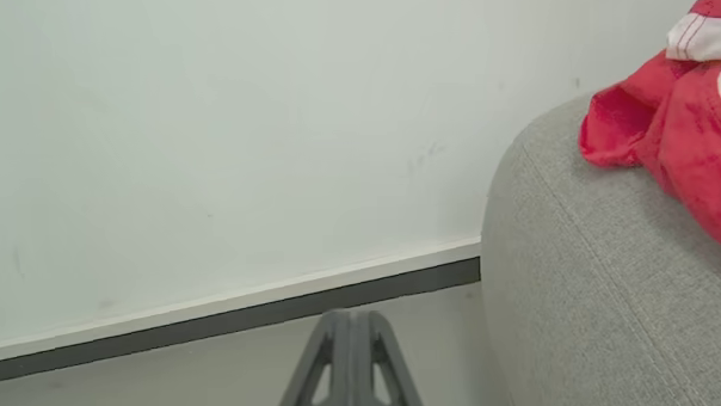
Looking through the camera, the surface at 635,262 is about 29.5 cm away.
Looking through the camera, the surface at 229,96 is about 69.5 cm away.
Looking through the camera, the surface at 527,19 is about 66.9 cm away.
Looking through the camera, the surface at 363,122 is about 71.6 cm away.
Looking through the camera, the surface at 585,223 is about 34.2 cm away.
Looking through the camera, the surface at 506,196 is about 44.5 cm away.
